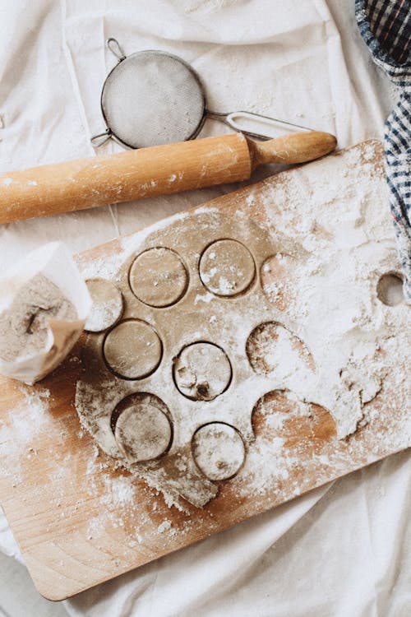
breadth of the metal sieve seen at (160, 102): 10.6 cm
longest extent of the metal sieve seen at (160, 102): 23.9 cm
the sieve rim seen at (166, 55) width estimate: 11.9 cm
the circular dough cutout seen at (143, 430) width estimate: 6.9 cm
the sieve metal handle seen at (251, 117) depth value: 97.6 cm
